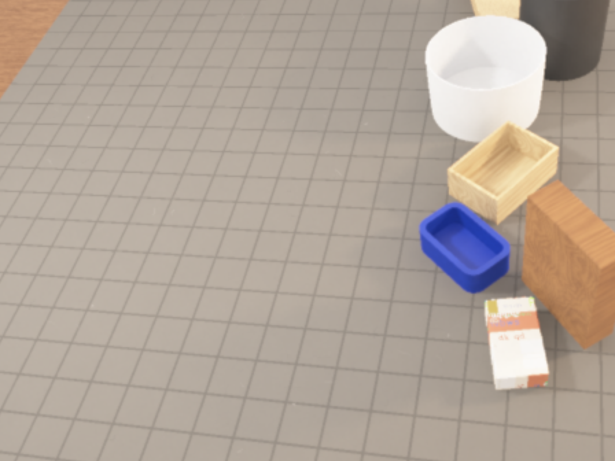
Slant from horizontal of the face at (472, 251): 0°
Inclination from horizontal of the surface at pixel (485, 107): 88°
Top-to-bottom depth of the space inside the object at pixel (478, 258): 2 cm
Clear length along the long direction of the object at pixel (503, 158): 8 cm
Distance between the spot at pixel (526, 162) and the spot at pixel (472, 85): 12 cm
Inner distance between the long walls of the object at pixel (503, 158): 5 cm
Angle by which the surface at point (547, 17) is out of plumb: 1°
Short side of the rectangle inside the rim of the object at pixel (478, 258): 4 cm
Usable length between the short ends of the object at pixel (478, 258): 6 cm
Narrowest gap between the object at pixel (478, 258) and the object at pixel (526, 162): 2 cm
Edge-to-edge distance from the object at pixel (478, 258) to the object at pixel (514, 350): 2 cm
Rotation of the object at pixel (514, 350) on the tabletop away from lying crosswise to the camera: 88°
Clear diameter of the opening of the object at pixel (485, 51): 11 cm
